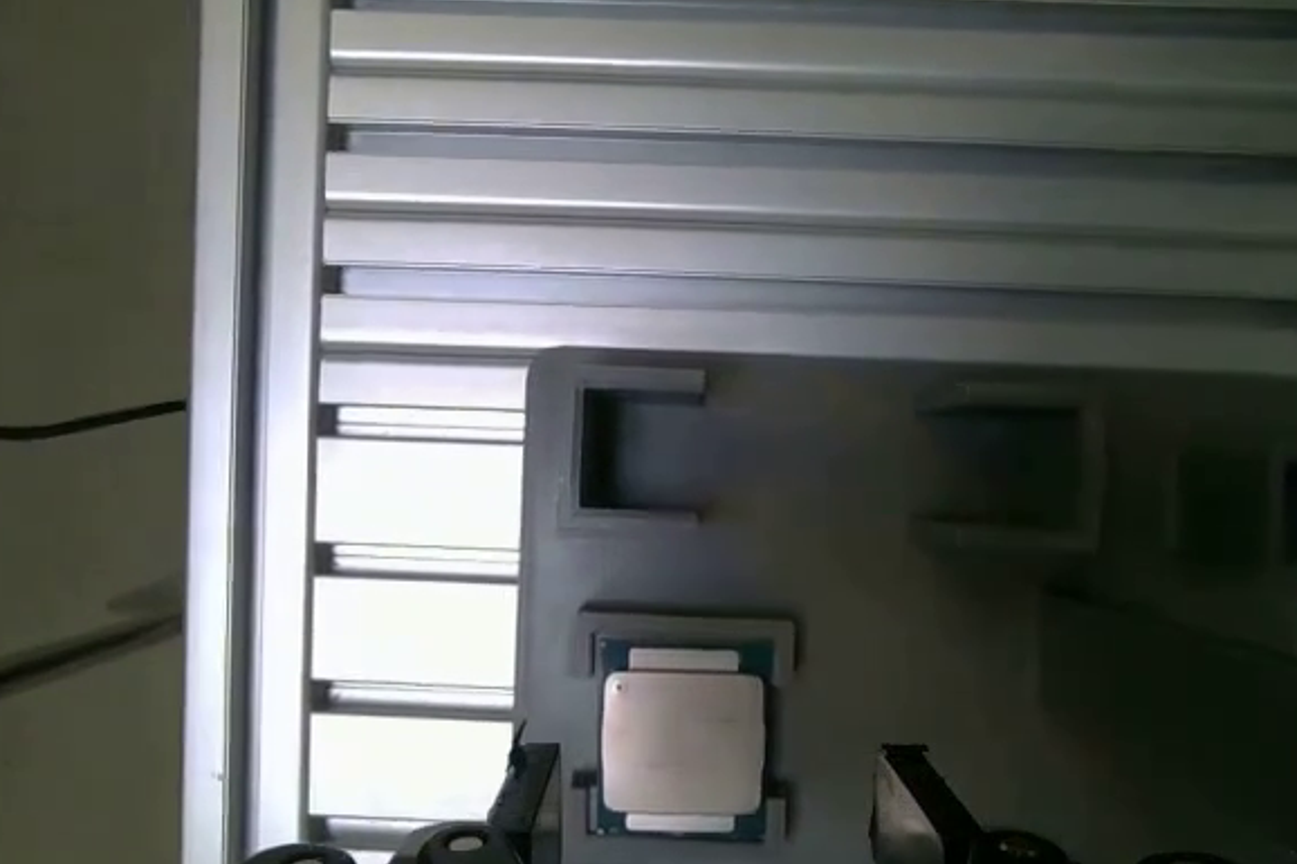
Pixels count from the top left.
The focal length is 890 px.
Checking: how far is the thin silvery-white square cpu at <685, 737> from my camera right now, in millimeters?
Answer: 230 mm
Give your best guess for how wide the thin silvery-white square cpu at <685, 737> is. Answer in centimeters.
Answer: 4.2 cm
